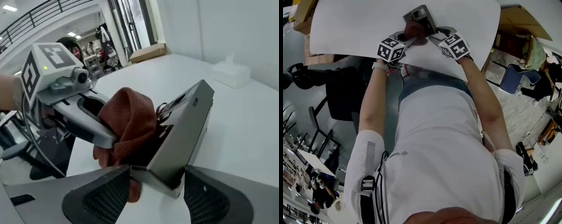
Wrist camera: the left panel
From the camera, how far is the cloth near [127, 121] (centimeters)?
14.3 cm
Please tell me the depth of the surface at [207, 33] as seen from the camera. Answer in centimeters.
45.5 cm
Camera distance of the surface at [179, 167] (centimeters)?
8.8 cm
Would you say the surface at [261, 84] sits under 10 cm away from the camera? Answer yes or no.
no
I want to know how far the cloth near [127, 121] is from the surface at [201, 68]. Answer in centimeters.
47.1 cm
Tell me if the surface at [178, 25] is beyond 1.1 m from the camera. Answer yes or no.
no
